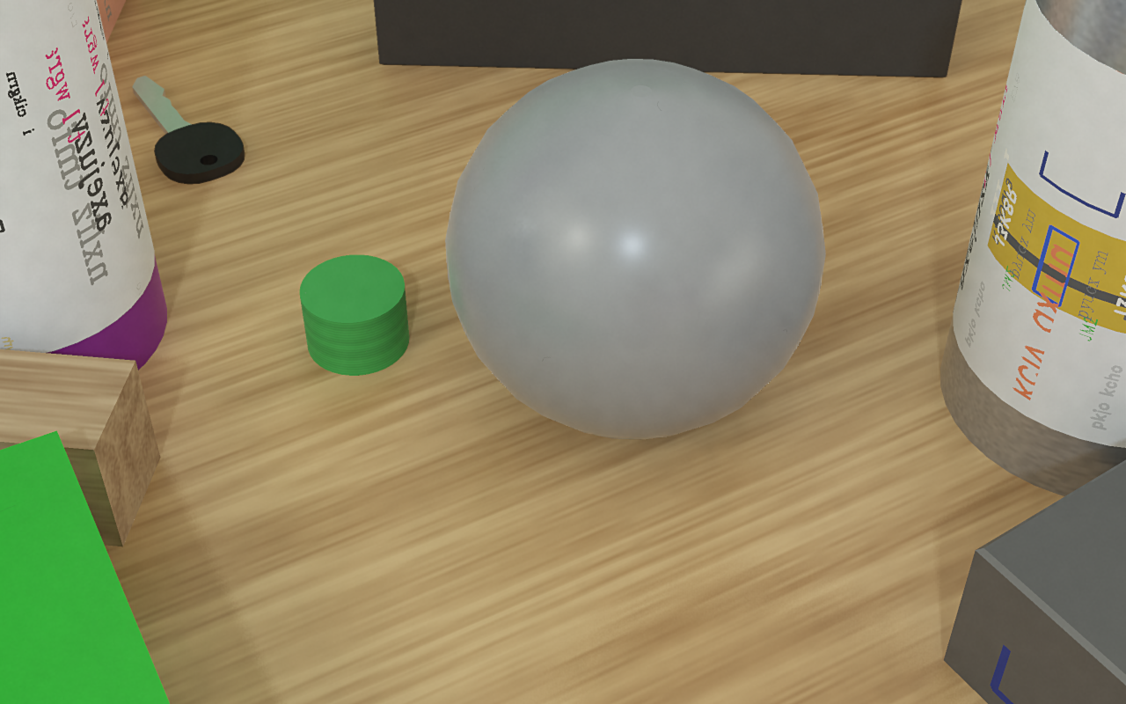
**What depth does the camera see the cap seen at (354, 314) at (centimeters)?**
It's about 29.5cm away.

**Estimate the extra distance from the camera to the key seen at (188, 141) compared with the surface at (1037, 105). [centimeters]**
Estimated 11.2cm.

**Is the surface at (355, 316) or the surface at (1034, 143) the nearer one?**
The surface at (1034, 143).

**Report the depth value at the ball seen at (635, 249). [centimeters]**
I'd estimate 24.4cm.

